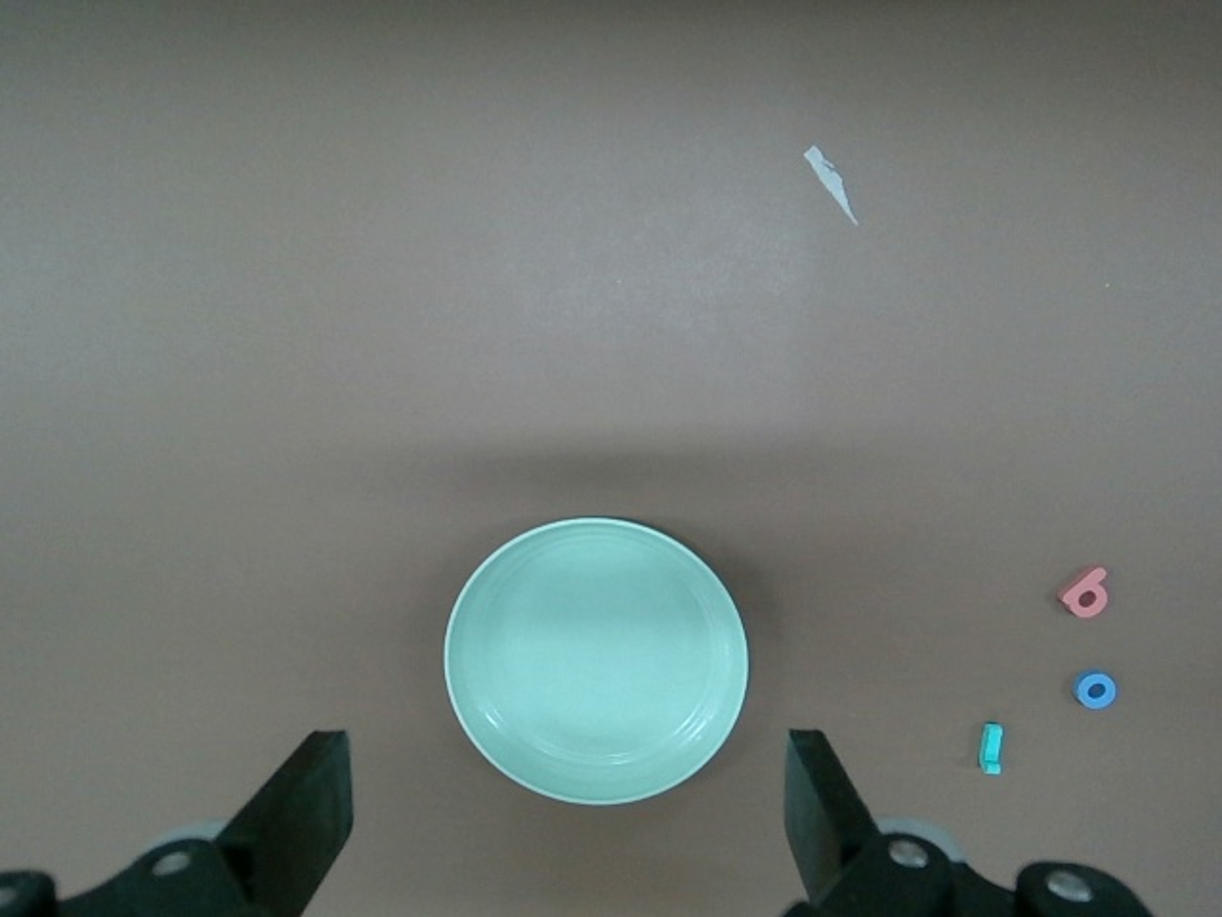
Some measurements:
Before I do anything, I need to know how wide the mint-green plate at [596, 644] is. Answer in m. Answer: 0.197 meters
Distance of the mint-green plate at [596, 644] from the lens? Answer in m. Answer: 0.499 meters
